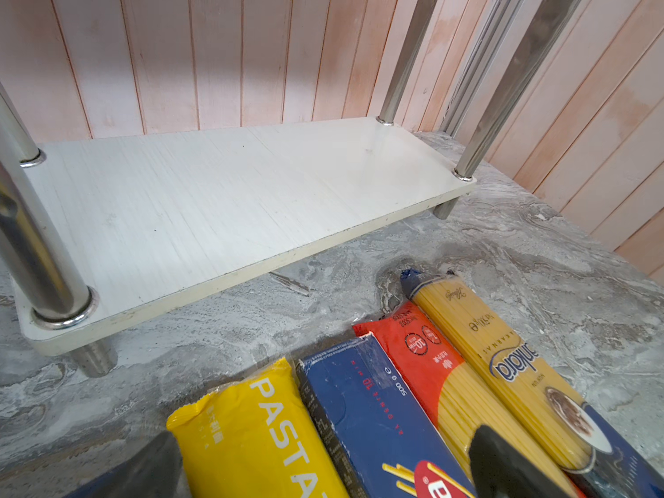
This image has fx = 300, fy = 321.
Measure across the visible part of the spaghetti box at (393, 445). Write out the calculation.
Real size ~ 7.0 cm
Edges: (339, 473), (433, 426)
Size in the image = sqrt((433 - 339)**2 + (473 - 426)**2) = 105 px
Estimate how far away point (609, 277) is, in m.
0.473
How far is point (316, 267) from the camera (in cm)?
33.1
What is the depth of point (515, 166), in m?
0.706
